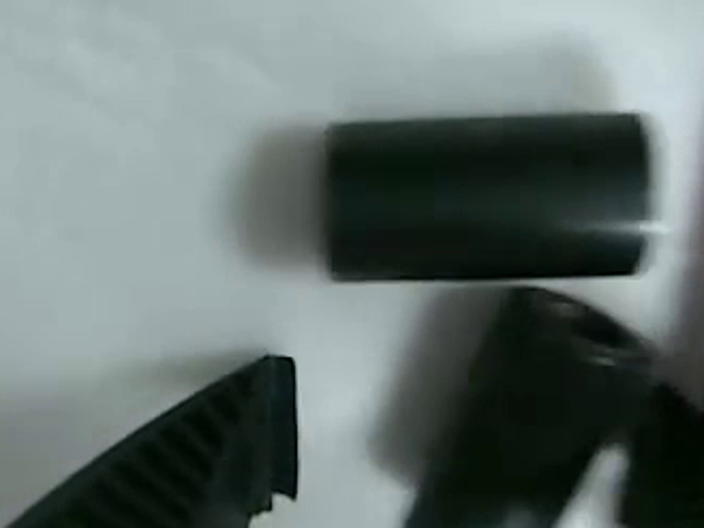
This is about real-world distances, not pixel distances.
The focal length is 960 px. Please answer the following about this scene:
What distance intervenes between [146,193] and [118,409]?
0.028 m

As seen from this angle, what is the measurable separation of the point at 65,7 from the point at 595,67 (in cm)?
5.7

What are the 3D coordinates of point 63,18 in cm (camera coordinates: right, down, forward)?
(-3.1, -2.7, 10.5)

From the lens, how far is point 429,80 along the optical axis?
0.341 ft

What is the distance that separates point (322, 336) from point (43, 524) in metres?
0.037

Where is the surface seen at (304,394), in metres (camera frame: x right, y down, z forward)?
(-0.006, 0.016, 0.117)

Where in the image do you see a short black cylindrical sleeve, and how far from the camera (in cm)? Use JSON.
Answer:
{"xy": [523, 458], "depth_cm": 10.6}

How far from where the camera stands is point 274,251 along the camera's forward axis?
11.1 cm

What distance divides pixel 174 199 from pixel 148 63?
0.051ft

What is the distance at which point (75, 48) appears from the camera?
106 millimetres

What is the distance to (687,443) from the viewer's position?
0.351 ft

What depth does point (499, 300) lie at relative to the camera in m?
0.112

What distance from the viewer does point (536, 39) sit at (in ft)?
0.334

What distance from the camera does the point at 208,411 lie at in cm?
11.3

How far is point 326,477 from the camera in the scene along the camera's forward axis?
0.120m
